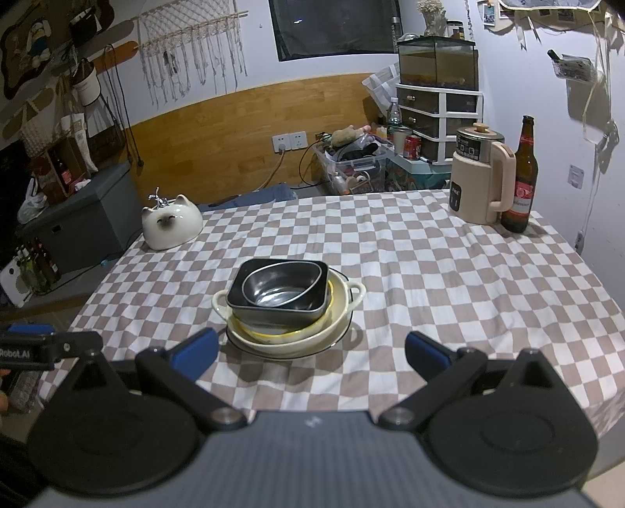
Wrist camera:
> Tell me the distance from the camera to pixel x=515, y=251.
17.5 inches
> Please give distance of pixel x=209, y=82 from pixel x=360, y=327.
49.4 inches
> How much distance lies between pixel x=515, y=251 and pixel x=235, y=147, point to point?
47.9 inches
> Quick one: pixel x=256, y=226 or pixel x=495, y=237, which is farther out from the camera?
pixel x=256, y=226
> closer to camera: pixel x=306, y=66 or pixel x=360, y=327?
pixel x=360, y=327
> How much is the distance from pixel x=495, y=237 to pixel x=306, y=66?
42.5 inches
> In this image, is pixel x=235, y=147 over 23 inches away from the camera?
yes
